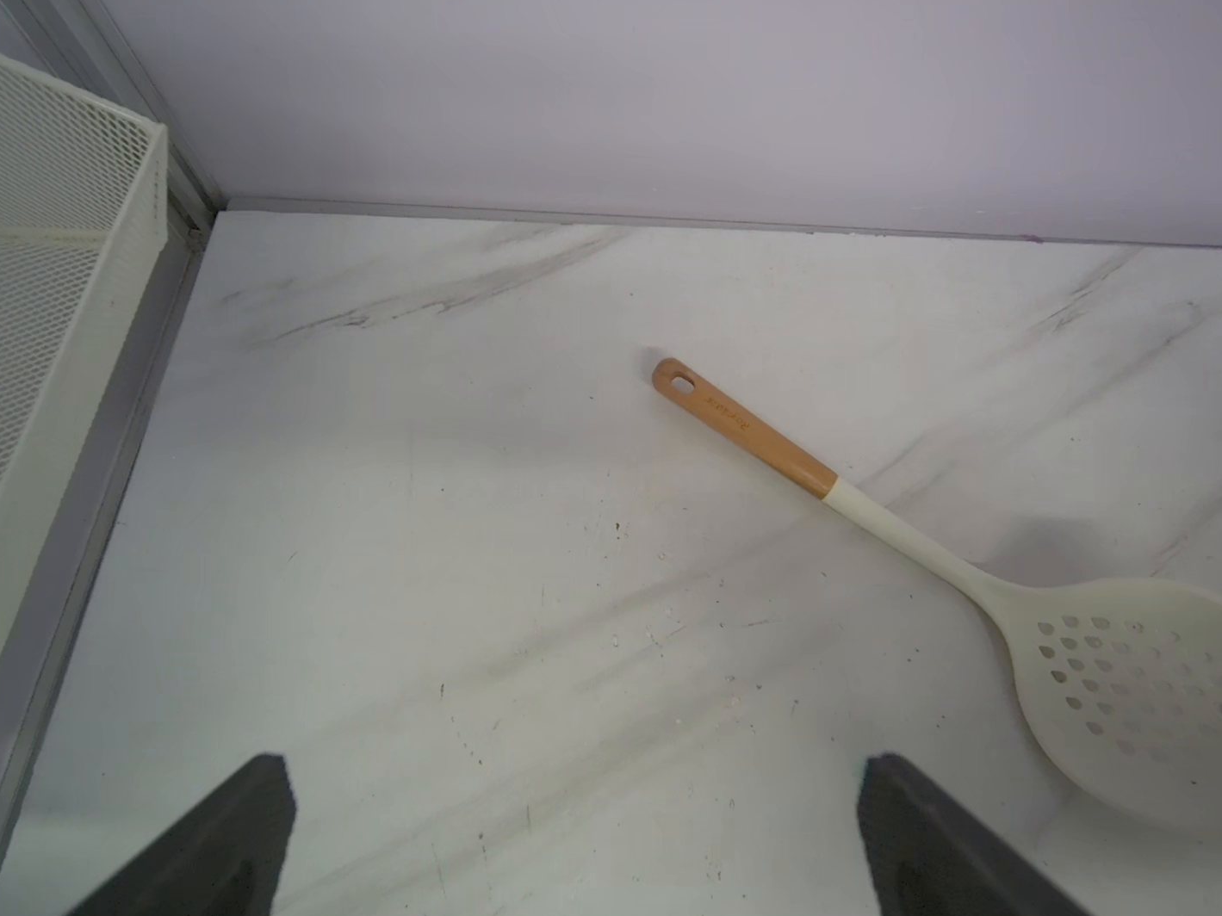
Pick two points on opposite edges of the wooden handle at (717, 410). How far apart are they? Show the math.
True span: about 12.4 cm
Opposite edges: (656, 367), (830, 490)
Span in pixels = sqrt((830 - 656)^2 + (490 - 367)^2) = 213 px
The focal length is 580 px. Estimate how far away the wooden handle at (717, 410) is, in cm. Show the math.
Depth = focal length * true span / span in pixels = 580 * 12.4 / 213 = 33.8 cm
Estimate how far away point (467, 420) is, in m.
0.371
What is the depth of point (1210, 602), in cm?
27.9
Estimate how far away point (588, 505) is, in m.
0.352
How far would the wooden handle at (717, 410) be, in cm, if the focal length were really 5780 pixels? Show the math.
Depth = focal length * true span / span in pixels = 5780 * 12.4 / 213 = 336.5 cm
